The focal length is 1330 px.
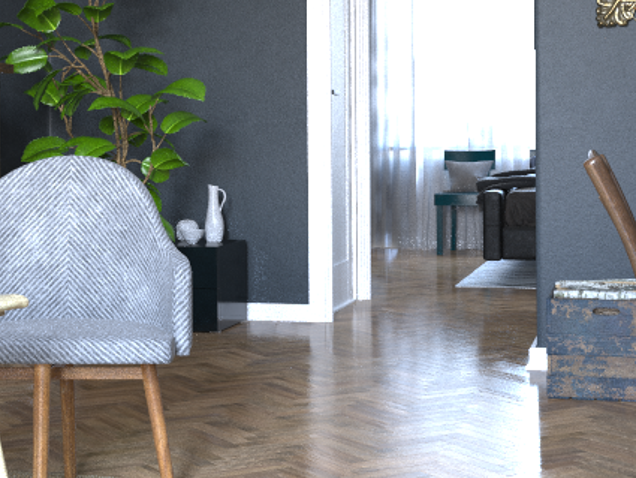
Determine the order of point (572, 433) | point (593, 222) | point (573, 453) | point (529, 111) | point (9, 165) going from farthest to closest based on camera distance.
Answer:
point (529, 111), point (9, 165), point (593, 222), point (572, 433), point (573, 453)

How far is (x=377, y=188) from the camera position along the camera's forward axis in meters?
10.9

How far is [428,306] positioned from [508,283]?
1.22 m

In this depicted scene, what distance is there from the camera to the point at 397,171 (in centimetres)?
1083

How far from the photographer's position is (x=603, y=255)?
494 centimetres

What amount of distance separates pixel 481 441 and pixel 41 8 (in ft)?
8.42

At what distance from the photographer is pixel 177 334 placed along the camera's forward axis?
3024mm

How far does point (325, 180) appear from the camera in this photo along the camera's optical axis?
20.7 ft

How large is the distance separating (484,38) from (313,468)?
758 centimetres

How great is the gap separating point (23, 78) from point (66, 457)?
3393mm

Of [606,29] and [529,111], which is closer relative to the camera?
[606,29]

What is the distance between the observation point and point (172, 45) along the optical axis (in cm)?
646

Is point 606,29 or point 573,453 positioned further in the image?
point 606,29

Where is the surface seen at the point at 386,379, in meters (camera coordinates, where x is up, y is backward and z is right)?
(-0.50, -4.78, 0.24)

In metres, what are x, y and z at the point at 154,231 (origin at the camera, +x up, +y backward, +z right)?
(0.02, -3.19, -0.39)

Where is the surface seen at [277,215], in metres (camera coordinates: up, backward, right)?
(0.12, -6.39, -0.20)

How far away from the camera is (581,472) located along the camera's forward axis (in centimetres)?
345

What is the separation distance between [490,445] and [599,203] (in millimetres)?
1483

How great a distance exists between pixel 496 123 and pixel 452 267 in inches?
74.9

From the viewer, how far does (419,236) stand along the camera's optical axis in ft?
35.6

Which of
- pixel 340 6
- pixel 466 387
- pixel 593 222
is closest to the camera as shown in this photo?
pixel 466 387

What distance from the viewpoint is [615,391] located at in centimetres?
438

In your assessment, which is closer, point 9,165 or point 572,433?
point 572,433
